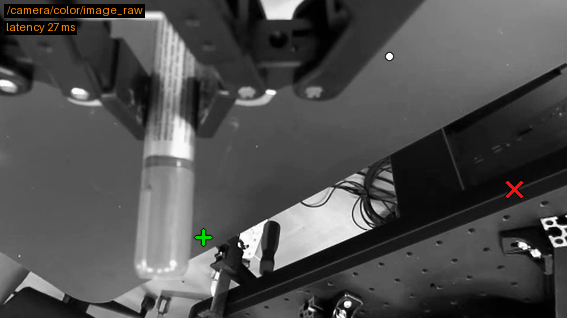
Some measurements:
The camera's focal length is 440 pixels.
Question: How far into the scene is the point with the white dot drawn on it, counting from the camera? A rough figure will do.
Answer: about 371 millimeters

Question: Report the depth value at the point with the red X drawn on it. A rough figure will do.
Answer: about 382 millimeters

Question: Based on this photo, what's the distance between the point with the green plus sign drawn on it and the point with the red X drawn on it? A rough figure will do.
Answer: about 340 millimeters

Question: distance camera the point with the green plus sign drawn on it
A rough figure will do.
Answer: about 538 millimeters

